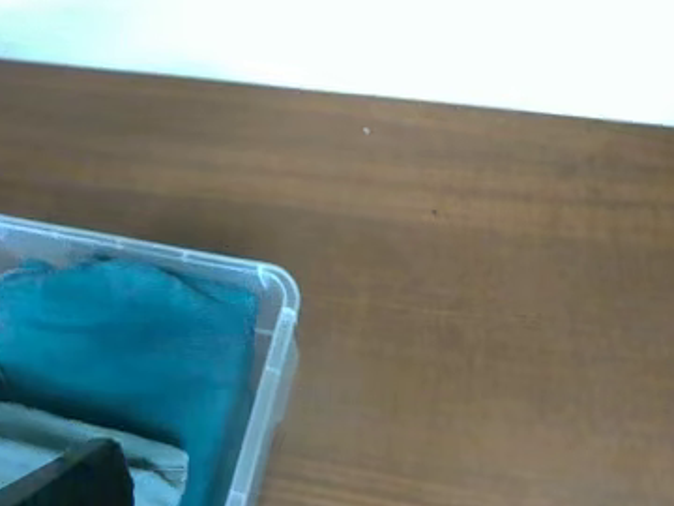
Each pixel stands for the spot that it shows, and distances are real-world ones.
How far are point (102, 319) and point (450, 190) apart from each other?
1.130 feet

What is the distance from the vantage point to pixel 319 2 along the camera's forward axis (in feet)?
1.887

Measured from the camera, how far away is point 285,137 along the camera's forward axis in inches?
26.18

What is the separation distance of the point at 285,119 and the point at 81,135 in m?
0.218

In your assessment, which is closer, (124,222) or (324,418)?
(324,418)

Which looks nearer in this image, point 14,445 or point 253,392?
point 14,445

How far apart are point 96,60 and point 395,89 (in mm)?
336

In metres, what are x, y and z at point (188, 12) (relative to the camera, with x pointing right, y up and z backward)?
(-0.144, 0.237, -0.620)

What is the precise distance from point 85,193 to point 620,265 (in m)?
0.546

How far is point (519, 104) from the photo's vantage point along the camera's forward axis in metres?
0.648

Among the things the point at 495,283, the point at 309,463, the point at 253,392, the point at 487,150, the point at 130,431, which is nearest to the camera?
the point at 130,431

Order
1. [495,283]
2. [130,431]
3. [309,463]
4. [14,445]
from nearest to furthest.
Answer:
[14,445] < [130,431] < [309,463] < [495,283]

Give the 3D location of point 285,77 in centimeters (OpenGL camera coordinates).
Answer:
(-5.4, 19.3, -68.3)

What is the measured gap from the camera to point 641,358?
1.734 feet

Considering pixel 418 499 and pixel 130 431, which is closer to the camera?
pixel 130 431

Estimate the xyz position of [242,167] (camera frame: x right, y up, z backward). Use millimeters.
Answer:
(-96, 89, -654)

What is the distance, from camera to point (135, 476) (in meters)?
0.384

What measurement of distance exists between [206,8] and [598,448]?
0.548 m

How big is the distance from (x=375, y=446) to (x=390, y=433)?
0.017 m

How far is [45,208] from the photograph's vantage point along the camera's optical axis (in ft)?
2.148

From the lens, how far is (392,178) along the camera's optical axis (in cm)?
63.2

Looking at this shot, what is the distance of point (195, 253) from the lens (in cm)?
46.1

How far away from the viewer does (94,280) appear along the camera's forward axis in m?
0.457
